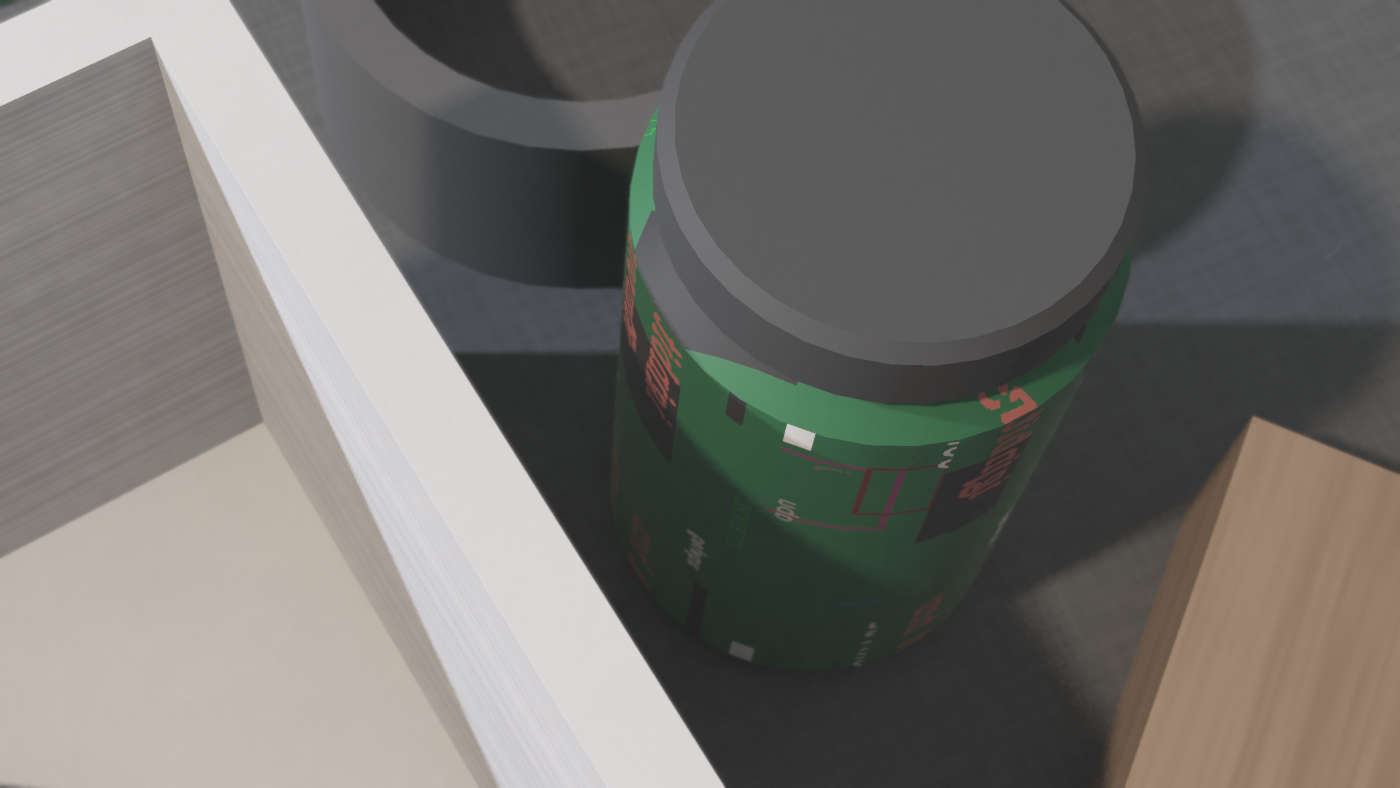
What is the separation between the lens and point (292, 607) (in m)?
0.360

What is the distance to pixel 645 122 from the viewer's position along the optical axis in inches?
13.73

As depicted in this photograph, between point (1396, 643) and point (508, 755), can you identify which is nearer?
point (508, 755)

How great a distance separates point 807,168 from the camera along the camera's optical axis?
10.40 inches

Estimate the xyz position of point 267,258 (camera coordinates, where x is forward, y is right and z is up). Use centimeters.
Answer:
(27.0, -5.2, 1.6)

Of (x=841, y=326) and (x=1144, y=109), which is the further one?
(x=1144, y=109)

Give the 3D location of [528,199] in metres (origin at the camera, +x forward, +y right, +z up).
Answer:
(0.361, -0.028, 0.031)

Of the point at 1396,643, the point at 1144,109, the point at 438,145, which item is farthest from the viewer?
the point at 1144,109

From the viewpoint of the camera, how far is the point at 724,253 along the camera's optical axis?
0.259m

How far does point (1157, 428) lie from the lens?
15.20 inches

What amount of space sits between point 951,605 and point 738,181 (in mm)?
116

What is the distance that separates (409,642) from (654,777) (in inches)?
4.37

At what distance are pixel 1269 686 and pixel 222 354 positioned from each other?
0.543ft

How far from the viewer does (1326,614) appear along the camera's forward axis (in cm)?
33.4

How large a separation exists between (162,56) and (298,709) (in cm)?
12.6

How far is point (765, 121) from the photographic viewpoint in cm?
26.7

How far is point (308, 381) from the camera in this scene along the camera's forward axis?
0.292 metres

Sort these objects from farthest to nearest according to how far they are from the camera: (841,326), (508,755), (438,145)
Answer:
(438,145) → (508,755) → (841,326)

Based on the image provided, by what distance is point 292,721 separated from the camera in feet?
1.157

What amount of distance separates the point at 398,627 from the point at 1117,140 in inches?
5.41

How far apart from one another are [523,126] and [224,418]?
7.0cm

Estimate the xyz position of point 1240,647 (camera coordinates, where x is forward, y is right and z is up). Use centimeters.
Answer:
(33.1, 8.0, -3.8)
